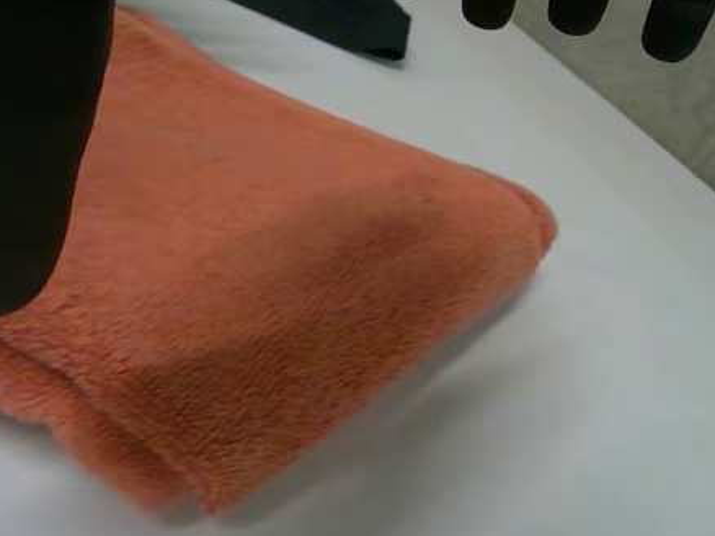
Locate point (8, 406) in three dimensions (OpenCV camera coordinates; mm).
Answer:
(-94, 37, 175)

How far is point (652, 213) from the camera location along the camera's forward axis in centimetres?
47.6

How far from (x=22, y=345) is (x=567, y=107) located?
52.3 centimetres

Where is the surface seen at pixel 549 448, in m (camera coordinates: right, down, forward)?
(0.076, 0.071, 0.253)

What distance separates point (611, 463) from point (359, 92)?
281mm

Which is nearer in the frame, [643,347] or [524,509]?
[524,509]

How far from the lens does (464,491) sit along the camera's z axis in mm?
225

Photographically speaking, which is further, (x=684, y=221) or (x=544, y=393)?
(x=684, y=221)

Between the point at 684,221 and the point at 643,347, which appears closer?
the point at 643,347

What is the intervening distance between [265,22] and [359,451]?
0.338 meters

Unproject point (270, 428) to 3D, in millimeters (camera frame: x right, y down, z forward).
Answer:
(-25, 47, 189)

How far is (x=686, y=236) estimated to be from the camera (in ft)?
1.538

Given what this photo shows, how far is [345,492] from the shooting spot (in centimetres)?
20.8

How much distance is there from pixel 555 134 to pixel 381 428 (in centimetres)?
36.8

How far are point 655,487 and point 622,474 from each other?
0.016 metres

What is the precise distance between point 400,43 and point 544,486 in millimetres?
347

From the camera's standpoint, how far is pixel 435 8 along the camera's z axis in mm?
625

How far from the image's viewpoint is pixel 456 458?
23.3 centimetres

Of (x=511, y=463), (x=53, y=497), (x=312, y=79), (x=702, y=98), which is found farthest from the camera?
(x=702, y=98)

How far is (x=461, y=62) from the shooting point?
0.547 m

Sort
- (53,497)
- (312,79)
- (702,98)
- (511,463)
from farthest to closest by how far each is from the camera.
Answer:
(702,98) → (312,79) → (511,463) → (53,497)

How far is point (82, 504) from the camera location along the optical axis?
177 mm

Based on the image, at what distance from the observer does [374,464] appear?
0.219 meters
